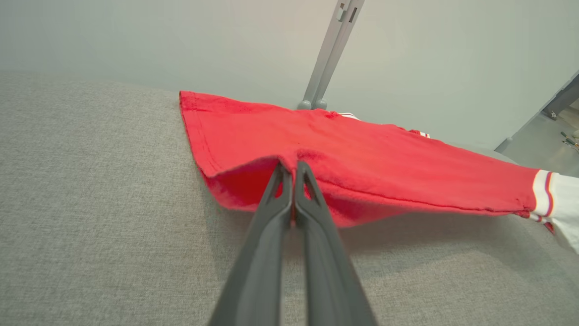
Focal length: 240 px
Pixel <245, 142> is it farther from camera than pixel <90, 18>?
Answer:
No.
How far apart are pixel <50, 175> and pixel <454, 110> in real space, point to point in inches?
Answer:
Approx. 41.0 inches.
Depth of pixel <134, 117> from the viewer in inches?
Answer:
Approx. 10.2 inches.
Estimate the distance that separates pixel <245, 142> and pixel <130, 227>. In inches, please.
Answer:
Approx. 5.6 inches.
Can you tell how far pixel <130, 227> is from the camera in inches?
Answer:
Approx. 6.8 inches.
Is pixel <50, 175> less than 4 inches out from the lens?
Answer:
No.
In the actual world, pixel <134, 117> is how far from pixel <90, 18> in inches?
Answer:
Approx. 15.9 inches.
